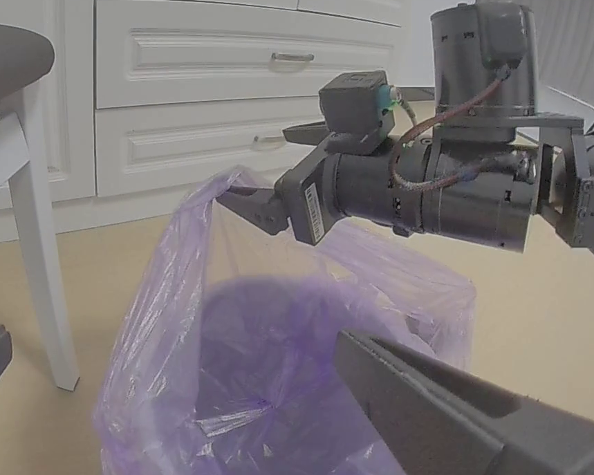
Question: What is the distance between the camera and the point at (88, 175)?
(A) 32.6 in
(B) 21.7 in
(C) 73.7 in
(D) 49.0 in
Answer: (B)

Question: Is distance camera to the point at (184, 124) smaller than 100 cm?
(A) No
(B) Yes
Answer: (B)

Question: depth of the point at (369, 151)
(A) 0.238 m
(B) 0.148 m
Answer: (A)

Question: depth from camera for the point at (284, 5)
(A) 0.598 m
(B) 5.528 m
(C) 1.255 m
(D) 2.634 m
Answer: (A)

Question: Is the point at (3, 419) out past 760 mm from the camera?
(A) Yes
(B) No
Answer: (B)

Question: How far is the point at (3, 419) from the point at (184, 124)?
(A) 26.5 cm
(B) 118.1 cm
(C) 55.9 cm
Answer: (C)

